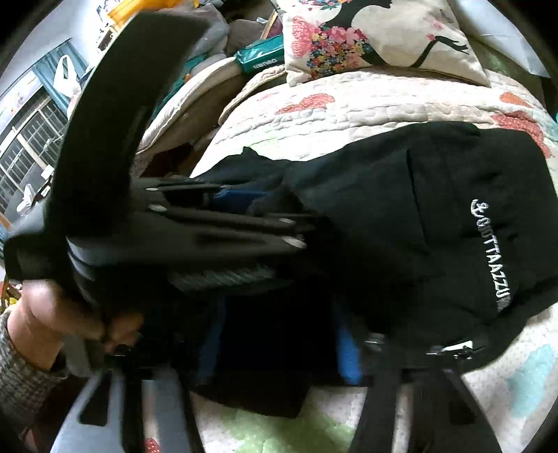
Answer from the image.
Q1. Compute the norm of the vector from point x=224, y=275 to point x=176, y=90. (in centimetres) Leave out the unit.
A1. 66.3

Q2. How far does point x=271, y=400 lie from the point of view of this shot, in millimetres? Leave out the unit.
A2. 99

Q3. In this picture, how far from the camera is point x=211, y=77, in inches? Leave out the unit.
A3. 15.0

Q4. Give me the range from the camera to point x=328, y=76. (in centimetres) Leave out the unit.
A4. 29.4

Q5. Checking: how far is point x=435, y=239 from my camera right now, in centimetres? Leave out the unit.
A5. 9.1

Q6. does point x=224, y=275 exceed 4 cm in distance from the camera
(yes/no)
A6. Yes

